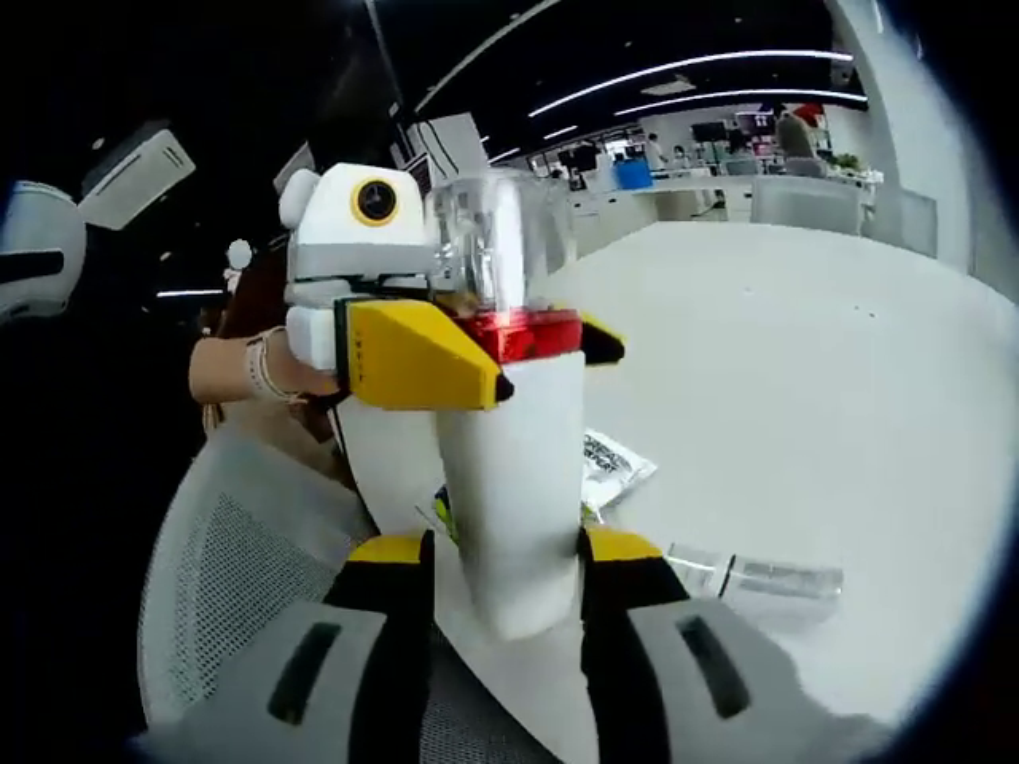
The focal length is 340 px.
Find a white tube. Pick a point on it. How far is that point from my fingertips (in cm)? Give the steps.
Where the fingertips would meet: at (534, 518), depth ≈ 12.8 cm
White tube: at (511, 457), depth ≈ 8.5 cm
Forward = object depth − fingertip depth = 8.5 − 12.8 = -4.3 cm
Right of the fingertips ≈ -1.0 cm
Down from the fingertips ≈ -3.6 cm
Total distance = √(forward² + right² + down²) = √((-4.3)² + (-1.0)² + (-3.6)²) = 5.7 cm
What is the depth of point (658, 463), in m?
0.245
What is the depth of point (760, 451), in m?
0.209
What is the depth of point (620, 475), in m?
0.250
